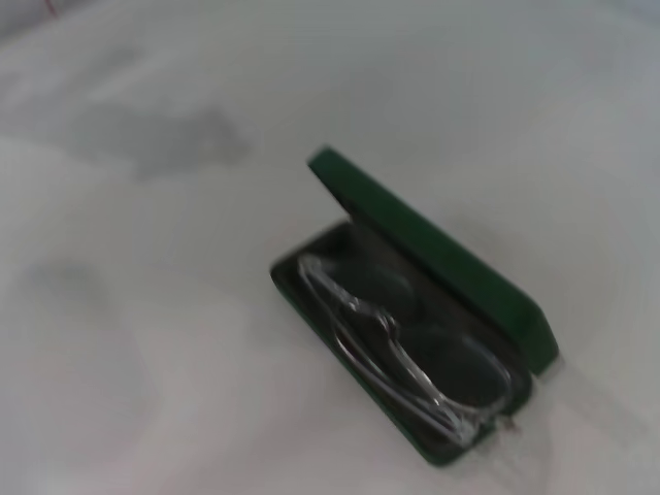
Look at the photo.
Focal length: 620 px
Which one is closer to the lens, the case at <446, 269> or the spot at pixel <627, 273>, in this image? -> the case at <446, 269>
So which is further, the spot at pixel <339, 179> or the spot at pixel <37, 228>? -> the spot at pixel <37, 228>
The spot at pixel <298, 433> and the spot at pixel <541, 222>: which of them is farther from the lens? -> the spot at pixel <541, 222>
